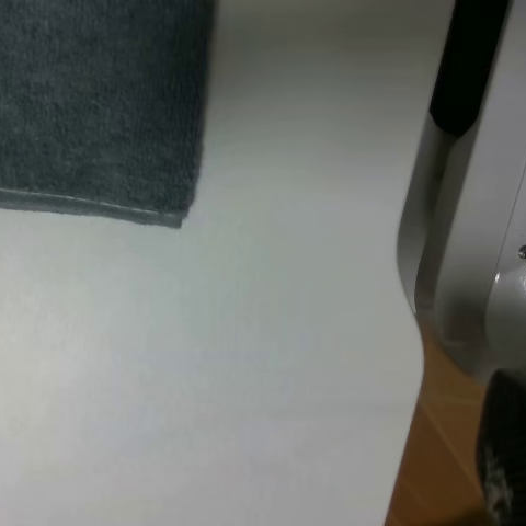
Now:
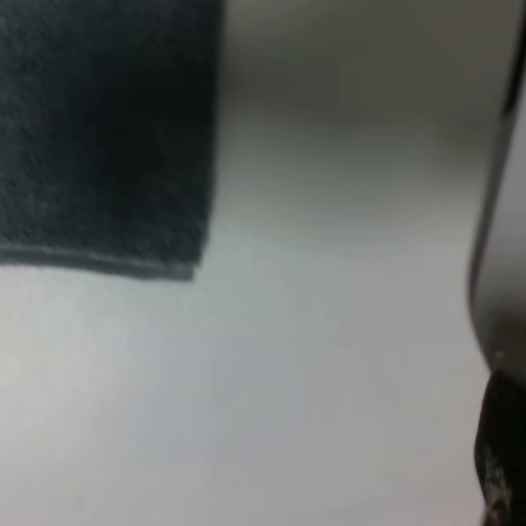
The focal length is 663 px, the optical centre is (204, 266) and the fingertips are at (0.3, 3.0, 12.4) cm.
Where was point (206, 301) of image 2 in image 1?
[194, 247]
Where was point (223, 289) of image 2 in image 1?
[208, 238]
